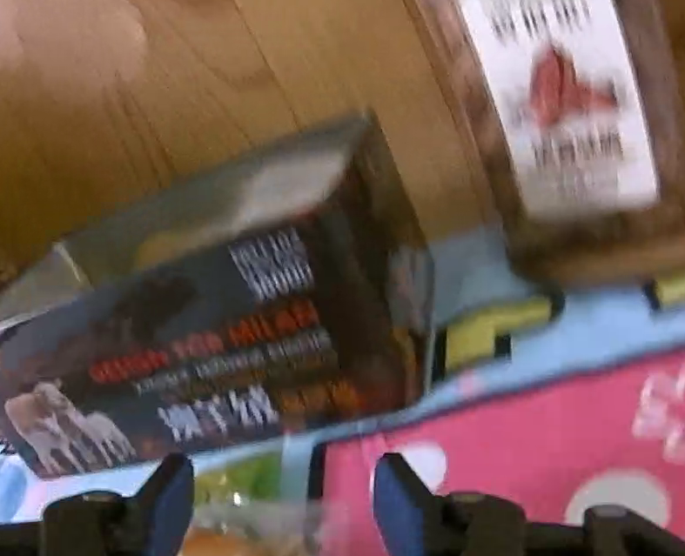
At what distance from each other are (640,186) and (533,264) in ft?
0.187

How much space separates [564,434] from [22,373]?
20.9 cm

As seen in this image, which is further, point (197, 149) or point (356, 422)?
point (197, 149)

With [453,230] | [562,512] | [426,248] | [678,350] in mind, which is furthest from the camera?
[453,230]

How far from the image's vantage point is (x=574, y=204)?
0.245 meters

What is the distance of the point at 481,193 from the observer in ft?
1.123

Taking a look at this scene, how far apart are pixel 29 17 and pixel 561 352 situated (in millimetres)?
353

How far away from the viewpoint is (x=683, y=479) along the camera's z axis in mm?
147

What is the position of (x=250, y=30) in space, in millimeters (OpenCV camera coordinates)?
(-49, -139, 342)

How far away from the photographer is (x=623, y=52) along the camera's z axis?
206 millimetres

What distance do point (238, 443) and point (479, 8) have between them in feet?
0.613

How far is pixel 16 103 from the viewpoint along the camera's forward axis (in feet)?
1.246

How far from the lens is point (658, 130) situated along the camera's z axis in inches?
8.58

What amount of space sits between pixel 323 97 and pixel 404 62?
0.165ft

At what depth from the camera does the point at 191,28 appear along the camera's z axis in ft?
1.128

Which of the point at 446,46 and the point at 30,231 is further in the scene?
the point at 30,231

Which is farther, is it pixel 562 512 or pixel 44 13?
pixel 44 13

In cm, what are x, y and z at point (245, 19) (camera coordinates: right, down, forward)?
(-5.1, -14.5, 33.8)

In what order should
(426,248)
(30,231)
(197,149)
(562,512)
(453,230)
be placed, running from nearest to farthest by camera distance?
(562,512) → (426,248) → (453,230) → (197,149) → (30,231)

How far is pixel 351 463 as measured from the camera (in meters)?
0.210

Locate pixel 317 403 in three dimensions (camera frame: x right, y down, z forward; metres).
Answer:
(-0.009, 0.044, 0.227)

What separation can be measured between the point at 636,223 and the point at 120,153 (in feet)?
1.007

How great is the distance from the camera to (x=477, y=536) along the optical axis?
0.267ft
